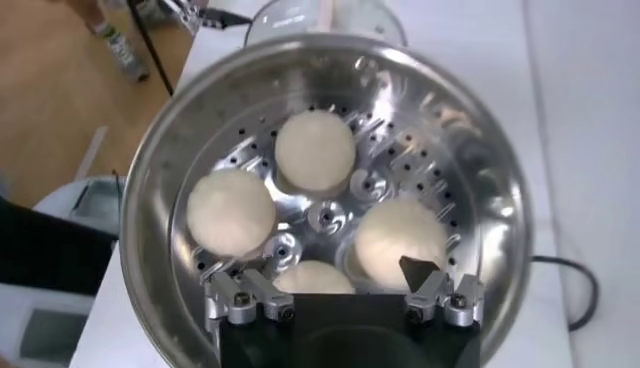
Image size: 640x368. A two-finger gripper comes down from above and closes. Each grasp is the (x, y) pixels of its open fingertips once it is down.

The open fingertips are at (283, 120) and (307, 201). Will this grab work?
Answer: Yes

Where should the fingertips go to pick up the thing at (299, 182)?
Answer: [[268, 159], [361, 150]]

